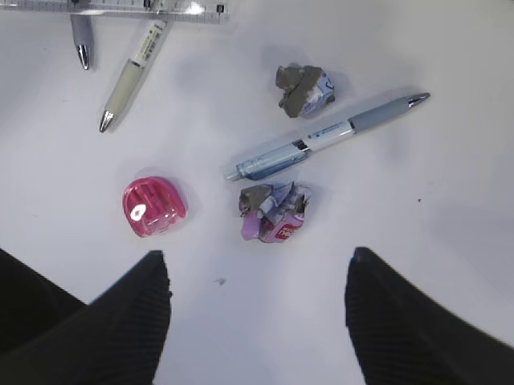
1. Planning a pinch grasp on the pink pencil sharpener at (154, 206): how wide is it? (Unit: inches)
Edge to edge, the pink pencil sharpener at (154, 206) spans 1.5 inches.
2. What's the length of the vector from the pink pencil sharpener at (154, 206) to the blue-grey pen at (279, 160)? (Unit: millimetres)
The actual distance between the pink pencil sharpener at (154, 206) and the blue-grey pen at (279, 160) is close to 92 millimetres.
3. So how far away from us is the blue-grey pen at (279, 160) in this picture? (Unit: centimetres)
The blue-grey pen at (279, 160) has a depth from the camera of 27.1 centimetres.
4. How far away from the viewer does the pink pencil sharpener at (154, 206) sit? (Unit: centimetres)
From the viewpoint of this photo, the pink pencil sharpener at (154, 206) is 27.1 centimetres away.
